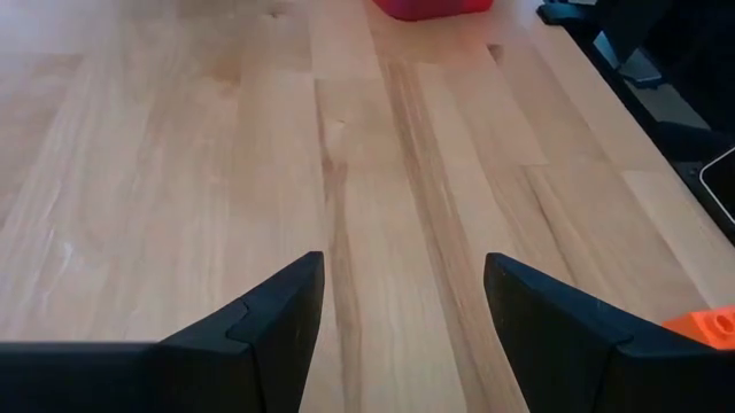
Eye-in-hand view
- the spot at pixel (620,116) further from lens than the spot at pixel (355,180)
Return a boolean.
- True
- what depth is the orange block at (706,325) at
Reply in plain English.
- The orange block at (706,325) appears at a camera distance of 158mm.
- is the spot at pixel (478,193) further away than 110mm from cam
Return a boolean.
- True
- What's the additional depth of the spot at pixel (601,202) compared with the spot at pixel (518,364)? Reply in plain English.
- How much farther the spot at pixel (601,202) is than the spot at pixel (518,364) from the camera: 130mm.
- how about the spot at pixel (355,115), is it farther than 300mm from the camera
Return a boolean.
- False
